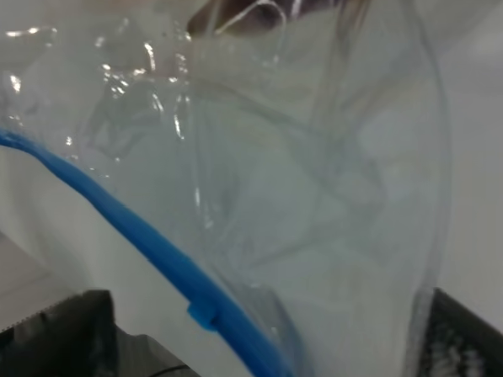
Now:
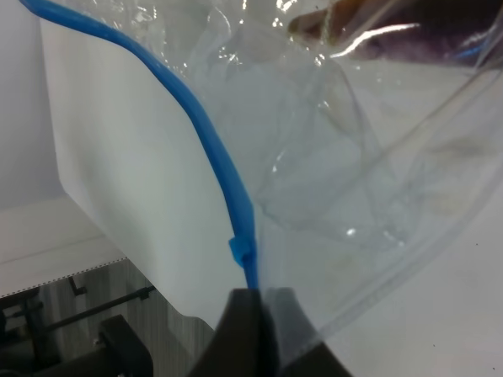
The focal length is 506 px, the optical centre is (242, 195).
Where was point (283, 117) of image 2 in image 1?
[171, 113]
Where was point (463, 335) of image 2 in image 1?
[374, 304]
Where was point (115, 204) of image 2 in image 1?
[44, 234]
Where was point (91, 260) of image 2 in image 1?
[54, 296]
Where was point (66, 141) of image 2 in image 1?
out of view
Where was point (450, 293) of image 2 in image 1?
[353, 264]
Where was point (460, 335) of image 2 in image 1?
[371, 305]
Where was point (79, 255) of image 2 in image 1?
[41, 293]
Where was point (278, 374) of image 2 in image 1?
on the gripper
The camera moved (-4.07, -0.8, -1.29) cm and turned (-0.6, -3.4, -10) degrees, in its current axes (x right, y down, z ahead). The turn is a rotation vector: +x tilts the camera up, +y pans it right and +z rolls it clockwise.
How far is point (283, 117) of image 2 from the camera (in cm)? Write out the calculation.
In image 1: (171, 113)
Lens distortion: small
Corrected for the turn = (171, 113) rotated by (0.6, 3.4, 10) degrees = (217, 100)
Shift in x = 217 − 283 = -66 px
Pixels from centre = 217 − 242 = -25 px
Depth = (focal length × move right − pixels from centre × move ahead) / shift = (506 × (-4.07) − (-25) × (-1.29)) / (-66) = (-2059.42 − 32.25) / (-66) = -2091.67 / (-66) = 31.7 cm
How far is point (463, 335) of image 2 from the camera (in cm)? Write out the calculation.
In image 1: (374, 304)
Lens distortion: small
Corrected for the turn = (374, 304) rotated by (0.6, 3.4, 10) degrees = (385, 324)
Shift in x = 385 − 463 = -78 px
Pixels from centre = 385 − 242 = 143 px
Depth = (focal length × move right − pixels from centre × move ahead) / shift = (506 × (-4.07) − 143 × (-1.29)) / (-78) = (-2059.42 − (-184.47)) / (-78) = -1874.95 / (-78) = 24.0 cm
